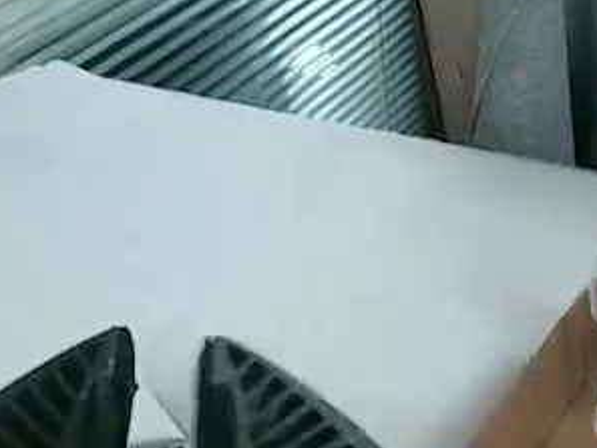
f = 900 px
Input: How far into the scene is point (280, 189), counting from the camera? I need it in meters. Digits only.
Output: 0.609
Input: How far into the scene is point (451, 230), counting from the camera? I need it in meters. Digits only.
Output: 0.550
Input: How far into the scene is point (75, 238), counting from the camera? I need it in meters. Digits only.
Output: 0.597
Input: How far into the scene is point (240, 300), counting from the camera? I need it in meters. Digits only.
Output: 0.523
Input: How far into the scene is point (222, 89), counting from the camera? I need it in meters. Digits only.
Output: 1.226
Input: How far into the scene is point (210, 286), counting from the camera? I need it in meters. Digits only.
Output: 0.538
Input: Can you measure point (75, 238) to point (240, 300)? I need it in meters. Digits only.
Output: 0.142
